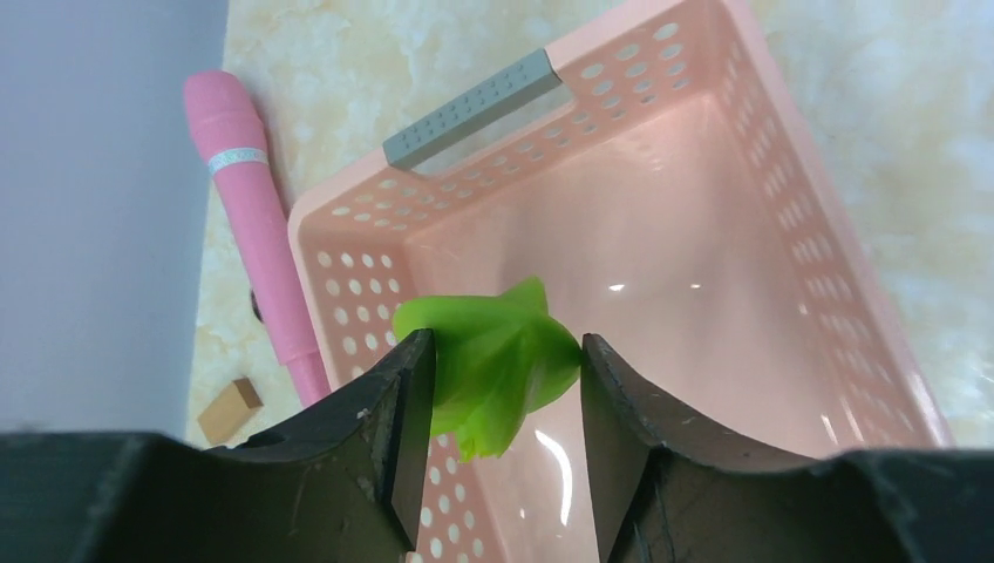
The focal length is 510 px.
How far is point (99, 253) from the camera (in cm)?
36.9
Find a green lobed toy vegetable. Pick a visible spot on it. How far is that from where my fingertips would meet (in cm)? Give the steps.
Where the fingertips would meet: pixel (505, 347), depth ≈ 14.9 cm
Green lobed toy vegetable: pixel (509, 351), depth ≈ 13.3 cm
Ahead = object depth − fingertip depth = 13.3 − 14.9 = -1.6 cm
Right of the fingertips ≈ 0.1 cm
Down from the fingertips ≈ -0.1 cm
Straight-line distance = √(ahead² + right² + down²) = √((-1.6)² + 0.1² + (-0.1)²) = 1.6 cm
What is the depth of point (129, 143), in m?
0.376
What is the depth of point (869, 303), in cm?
14.8
